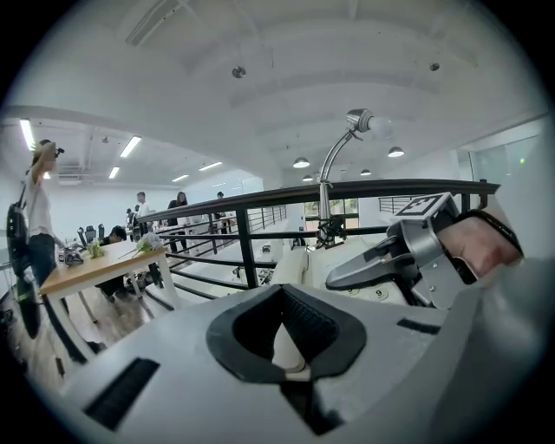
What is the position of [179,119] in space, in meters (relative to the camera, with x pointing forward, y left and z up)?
(1.544, 1.665, 1.732)

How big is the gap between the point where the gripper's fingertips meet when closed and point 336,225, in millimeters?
315

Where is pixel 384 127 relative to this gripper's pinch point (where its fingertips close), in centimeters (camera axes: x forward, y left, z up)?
(10.3, -23.6, 27.1)

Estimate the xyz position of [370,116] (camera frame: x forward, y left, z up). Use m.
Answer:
(0.224, -0.221, 0.253)

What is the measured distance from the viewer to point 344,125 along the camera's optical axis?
3.454m

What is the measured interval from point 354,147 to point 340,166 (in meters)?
1.396

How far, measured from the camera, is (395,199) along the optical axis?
526.7 cm

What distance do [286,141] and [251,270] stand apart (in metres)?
4.929

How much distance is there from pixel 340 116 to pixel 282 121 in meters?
1.777

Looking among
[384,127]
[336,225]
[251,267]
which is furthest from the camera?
[251,267]

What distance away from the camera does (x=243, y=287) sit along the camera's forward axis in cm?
79.9

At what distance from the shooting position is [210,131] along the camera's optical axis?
7.441 feet

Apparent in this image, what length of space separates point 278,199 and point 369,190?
440 mm

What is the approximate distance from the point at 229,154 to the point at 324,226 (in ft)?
11.284

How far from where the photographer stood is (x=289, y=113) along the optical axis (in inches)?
120.28

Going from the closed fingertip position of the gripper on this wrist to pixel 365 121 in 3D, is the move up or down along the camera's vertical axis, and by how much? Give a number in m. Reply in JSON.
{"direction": "up", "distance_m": 0.297}

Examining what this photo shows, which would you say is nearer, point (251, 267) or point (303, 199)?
point (303, 199)

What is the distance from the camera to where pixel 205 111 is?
1.973 meters

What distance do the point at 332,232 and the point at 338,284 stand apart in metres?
0.248

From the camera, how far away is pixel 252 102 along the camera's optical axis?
2588 mm

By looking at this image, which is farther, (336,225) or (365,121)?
(336,225)

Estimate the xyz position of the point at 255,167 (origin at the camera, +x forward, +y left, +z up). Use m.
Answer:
(4.313, 0.791, 1.883)

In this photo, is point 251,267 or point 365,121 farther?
point 251,267

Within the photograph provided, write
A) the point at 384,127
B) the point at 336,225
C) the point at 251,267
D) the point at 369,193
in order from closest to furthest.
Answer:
1. the point at 384,127
2. the point at 336,225
3. the point at 369,193
4. the point at 251,267

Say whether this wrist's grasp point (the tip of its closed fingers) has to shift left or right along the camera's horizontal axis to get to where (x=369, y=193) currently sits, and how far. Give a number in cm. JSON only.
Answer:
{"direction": "right", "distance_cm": 42.0}

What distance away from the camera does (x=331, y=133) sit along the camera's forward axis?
3.937m

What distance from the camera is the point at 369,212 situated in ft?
22.168
